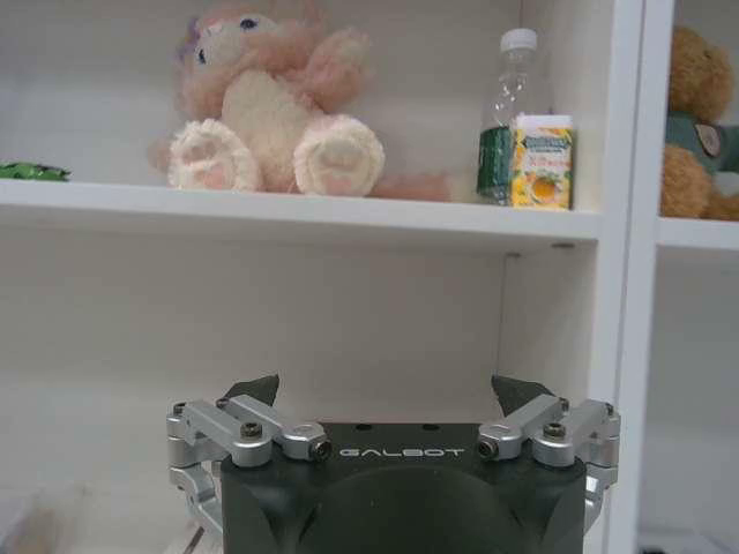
Which is farther away in this picture, the pink plush at [271, 104] or the small carton at [525, 128]?
Probably the pink plush.

At what distance from the camera does pixel [539, 126] appear? Roughly is fine.
343mm from the camera.

Guess how far pixel [440, 240] is from the lens. Roughly is fine.
380mm, roughly.

Which would the camera see as farther away: pixel [233, 141] or pixel [124, 396]?
That would be pixel [124, 396].

depth from camera for pixel [724, 157]
Roughly is fine.
It's roughly 444mm from the lens.

depth of pixel [719, 516]
Roughly is fine.
Roughly 527mm from the viewpoint.

Distance of pixel [89, 105] from the lens? Roughly is fine.
It's about 559mm away.

